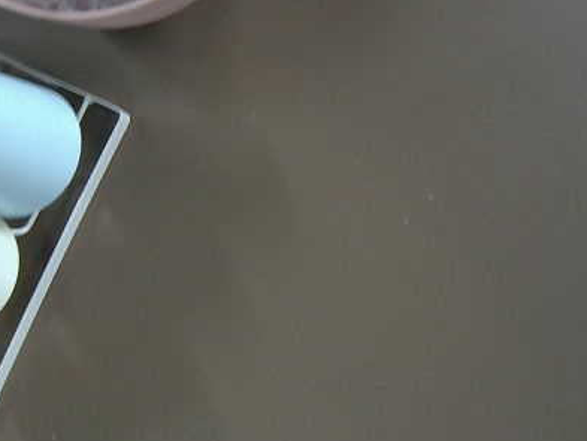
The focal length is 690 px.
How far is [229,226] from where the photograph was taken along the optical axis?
1.435 feet

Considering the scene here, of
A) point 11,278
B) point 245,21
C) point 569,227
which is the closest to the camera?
point 11,278

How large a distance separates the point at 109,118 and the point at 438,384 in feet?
0.847

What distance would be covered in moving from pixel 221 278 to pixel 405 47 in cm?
18.4

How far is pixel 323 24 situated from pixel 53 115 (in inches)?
7.07

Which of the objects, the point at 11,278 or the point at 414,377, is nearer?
the point at 11,278

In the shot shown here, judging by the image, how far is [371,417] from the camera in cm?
42.6

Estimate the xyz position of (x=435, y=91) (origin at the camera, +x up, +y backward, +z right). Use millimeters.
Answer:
(80, -423, 88)

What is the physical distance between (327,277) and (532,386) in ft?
0.461

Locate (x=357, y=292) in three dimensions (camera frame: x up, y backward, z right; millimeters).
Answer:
(-44, -427, 40)

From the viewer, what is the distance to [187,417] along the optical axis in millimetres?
439

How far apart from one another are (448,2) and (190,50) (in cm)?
16.6

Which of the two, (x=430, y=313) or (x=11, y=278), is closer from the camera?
(x=11, y=278)

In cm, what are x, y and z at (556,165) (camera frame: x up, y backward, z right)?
(3.4, -41.4, 16.1)

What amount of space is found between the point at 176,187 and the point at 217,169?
0.091 ft

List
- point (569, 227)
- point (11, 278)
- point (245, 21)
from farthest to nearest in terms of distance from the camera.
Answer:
point (245, 21) → point (569, 227) → point (11, 278)

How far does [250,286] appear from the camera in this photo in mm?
435

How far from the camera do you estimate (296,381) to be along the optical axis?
43.1cm

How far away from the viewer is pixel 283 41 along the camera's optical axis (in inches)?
17.14

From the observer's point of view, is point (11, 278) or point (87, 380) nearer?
point (11, 278)

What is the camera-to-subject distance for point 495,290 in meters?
0.418

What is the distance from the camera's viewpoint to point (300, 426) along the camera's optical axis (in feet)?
1.412

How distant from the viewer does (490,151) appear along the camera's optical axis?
0.419 metres
